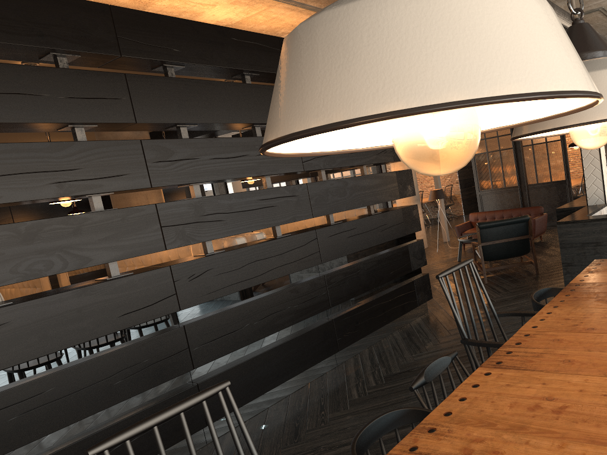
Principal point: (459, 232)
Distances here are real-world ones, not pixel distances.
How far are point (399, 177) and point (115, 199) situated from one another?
310 centimetres

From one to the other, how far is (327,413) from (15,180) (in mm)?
2192

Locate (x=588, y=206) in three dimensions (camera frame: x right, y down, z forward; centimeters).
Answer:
(154, -31, 591)

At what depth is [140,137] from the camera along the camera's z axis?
5395 millimetres

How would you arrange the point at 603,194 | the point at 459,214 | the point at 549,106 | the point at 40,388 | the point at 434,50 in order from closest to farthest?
the point at 434,50 < the point at 549,106 < the point at 40,388 < the point at 603,194 < the point at 459,214

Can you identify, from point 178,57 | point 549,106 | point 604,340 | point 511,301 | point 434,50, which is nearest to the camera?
point 434,50

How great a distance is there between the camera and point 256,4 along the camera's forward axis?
4.08 metres

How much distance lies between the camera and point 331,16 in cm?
40

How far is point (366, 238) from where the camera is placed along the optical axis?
461 cm

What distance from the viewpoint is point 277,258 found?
3717 mm

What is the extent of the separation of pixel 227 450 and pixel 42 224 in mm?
1667

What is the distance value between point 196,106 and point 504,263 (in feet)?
16.3

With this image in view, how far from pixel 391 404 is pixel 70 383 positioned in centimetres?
180

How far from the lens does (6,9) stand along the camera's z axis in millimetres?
2429

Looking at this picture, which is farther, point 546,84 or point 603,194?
point 603,194

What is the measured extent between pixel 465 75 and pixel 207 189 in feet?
53.9

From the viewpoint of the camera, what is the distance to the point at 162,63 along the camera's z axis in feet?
10.2

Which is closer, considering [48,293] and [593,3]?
[48,293]

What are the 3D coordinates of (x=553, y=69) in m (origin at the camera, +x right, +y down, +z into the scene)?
(0.08, -0.14, 0.41)

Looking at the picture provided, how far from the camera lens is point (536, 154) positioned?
10.5 meters

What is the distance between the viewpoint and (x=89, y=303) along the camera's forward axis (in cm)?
265

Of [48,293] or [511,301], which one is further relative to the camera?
[511,301]

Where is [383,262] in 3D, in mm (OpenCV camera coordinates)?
(-744, 288, 4789)
